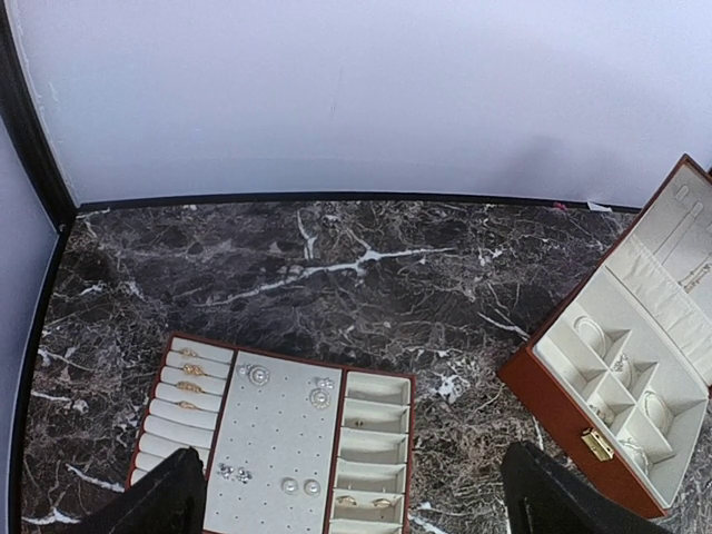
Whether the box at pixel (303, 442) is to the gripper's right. No
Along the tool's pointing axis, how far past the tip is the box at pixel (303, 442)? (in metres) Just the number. 0.128
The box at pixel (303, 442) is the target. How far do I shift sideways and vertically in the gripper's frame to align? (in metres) left: 0.036; down: 0.141
